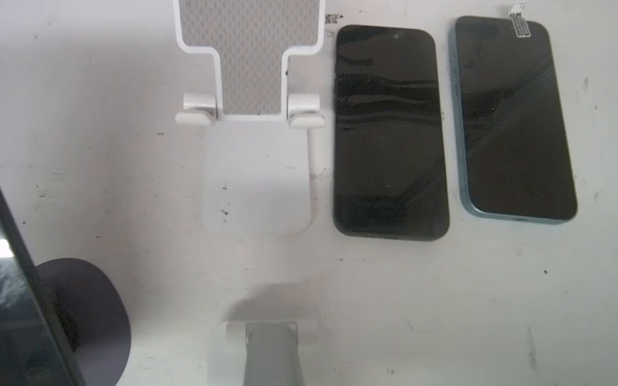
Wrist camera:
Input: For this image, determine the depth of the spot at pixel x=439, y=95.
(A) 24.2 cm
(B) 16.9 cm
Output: (A)
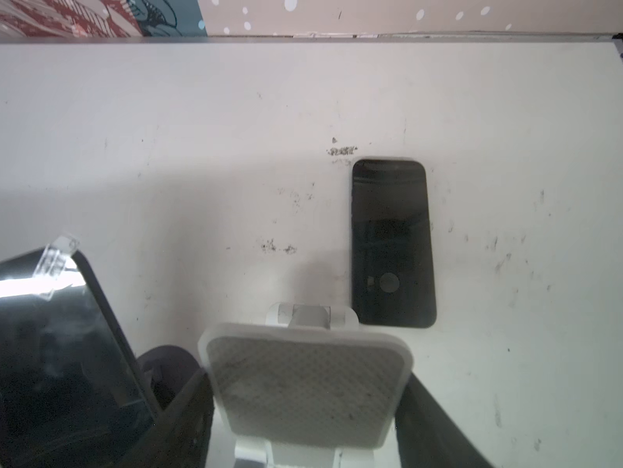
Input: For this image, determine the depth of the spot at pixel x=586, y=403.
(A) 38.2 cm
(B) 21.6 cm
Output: (B)
